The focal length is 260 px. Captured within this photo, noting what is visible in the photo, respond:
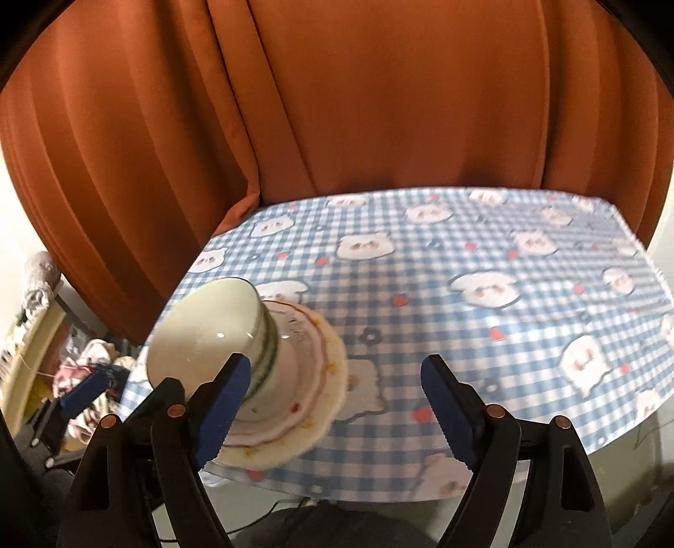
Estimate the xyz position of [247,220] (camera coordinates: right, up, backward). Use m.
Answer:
(-0.216, 0.171, -0.602)

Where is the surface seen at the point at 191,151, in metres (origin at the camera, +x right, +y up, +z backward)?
(-0.349, 0.336, -0.496)

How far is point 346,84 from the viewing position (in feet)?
1.302

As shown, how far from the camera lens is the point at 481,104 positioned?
383 millimetres

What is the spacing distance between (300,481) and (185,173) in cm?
65.6

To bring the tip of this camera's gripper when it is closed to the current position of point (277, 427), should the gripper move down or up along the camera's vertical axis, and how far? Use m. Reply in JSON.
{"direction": "down", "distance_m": 0.088}

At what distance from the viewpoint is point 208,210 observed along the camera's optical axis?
2.009 feet

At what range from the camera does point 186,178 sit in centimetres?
52.4

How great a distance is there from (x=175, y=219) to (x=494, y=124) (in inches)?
32.43

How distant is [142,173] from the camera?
0.485m

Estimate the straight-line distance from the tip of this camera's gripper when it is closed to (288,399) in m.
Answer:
0.128

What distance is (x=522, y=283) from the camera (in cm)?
32.7

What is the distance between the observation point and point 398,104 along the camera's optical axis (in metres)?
0.422

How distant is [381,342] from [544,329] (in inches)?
9.20

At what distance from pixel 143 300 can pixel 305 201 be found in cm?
74.3

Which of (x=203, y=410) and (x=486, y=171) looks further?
(x=486, y=171)

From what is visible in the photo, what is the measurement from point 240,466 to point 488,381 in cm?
27.4

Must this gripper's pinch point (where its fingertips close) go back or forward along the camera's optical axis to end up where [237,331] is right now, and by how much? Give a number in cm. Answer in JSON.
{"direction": "forward", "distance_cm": 10.1}

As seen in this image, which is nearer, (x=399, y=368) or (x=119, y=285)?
(x=399, y=368)

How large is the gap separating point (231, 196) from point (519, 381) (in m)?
0.767

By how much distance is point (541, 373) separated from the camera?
22.9 centimetres

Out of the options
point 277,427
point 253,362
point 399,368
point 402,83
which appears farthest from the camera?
point 402,83

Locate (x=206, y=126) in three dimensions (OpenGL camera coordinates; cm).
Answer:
(-32.6, 41.2, -50.2)

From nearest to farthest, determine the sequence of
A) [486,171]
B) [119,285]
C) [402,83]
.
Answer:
[402,83]
[486,171]
[119,285]

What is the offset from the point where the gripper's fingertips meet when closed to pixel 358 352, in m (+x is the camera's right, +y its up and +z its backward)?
(0.027, -0.039, -0.176)

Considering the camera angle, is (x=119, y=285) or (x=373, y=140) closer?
(x=373, y=140)

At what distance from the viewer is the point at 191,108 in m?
0.440
